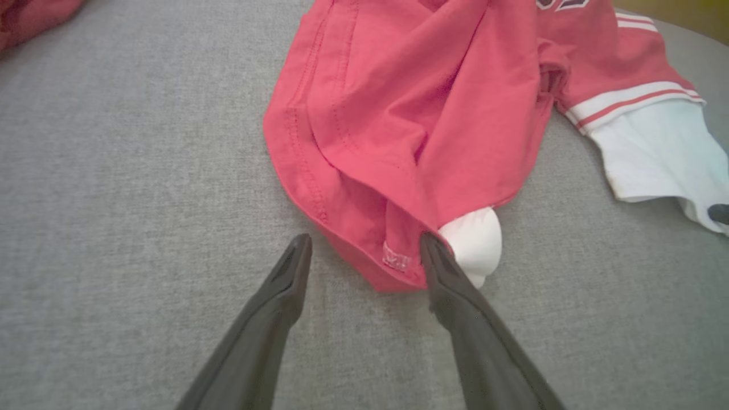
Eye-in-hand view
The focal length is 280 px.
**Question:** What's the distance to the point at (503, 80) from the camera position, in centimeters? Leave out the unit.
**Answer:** 14.1

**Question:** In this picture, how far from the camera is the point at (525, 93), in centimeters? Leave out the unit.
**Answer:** 13.4

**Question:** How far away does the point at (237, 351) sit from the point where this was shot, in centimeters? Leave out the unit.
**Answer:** 6.1

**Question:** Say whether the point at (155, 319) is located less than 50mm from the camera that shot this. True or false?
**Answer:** false

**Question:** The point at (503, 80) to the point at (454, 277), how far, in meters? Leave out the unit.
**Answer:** 0.114

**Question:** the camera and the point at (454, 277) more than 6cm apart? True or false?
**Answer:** true

